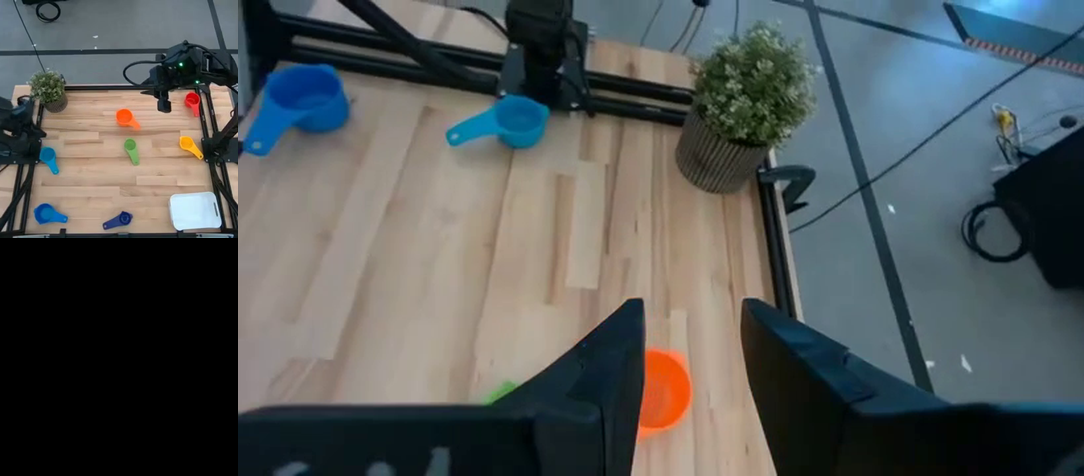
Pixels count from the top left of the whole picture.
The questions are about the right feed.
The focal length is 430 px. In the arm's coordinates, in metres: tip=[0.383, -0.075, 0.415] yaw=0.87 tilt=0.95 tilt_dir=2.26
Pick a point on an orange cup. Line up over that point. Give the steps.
Orange cup: pixel (661, 387)
Spot straight below the gripper: (573, 464)
Offset right in the image: about 0.090 m
Offset up in the image: about 0.077 m
Image right, in the arm's axes = (cos(yaw), sin(yaw)) = (cos(0.87), sin(0.87)) = (0.645, 0.764)
Image up, in the arm's axes = (-sin(yaw), cos(yaw)) = (-0.764, 0.645)
Move = offset right * image right + offset up * image up = 0.090 * (0.645, 0.764) + 0.077 * (-0.764, 0.645) = (-0.001, 0.118) m
Target = tip + move = (0.383, -0.075) + (-0.001, 0.118) = (0.382, 0.043) m
Length of the move = sqrt((-0.001)^2 + 0.118^2) = 0.118 m
Lined up before moving (within 0.02 m)? 0.118 >= 0.02, so no
